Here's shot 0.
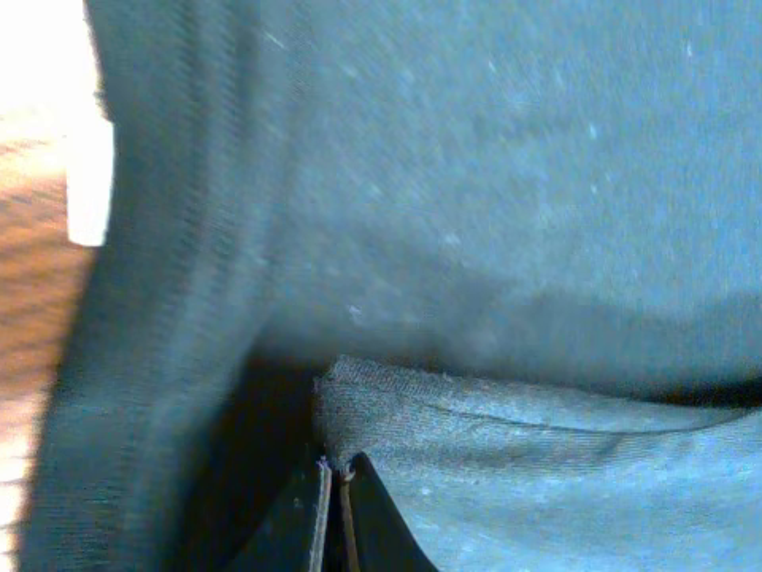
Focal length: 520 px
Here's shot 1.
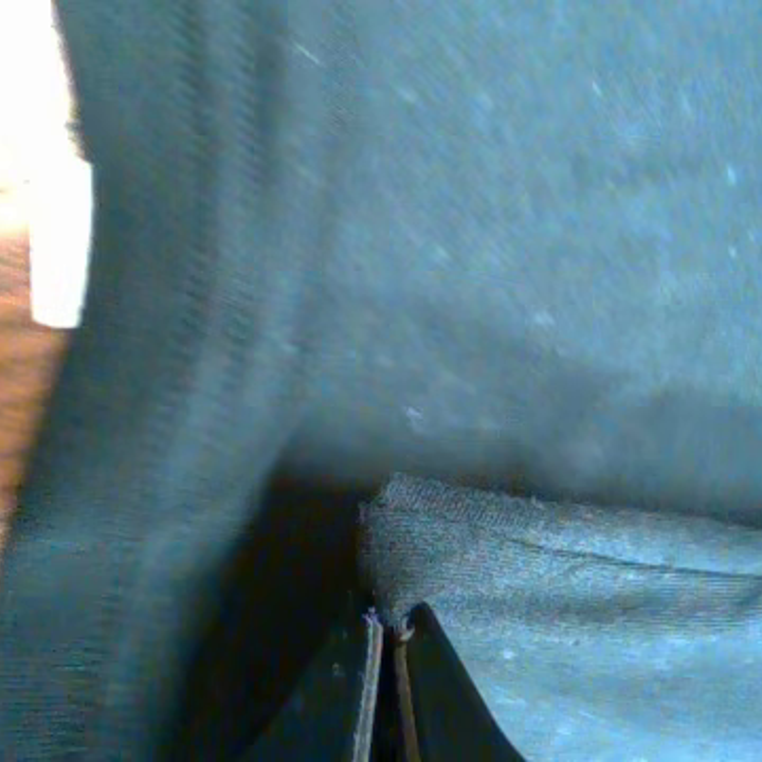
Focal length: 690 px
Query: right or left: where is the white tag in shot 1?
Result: left
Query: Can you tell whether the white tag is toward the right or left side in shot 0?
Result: left
